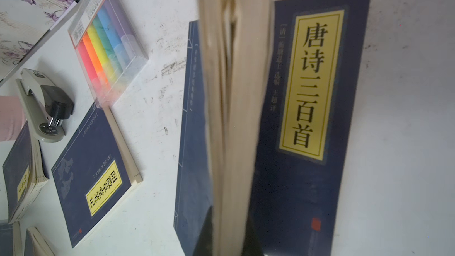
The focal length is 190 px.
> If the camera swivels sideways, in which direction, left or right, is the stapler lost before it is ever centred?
right
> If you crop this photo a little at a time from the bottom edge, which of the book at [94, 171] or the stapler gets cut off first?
the book
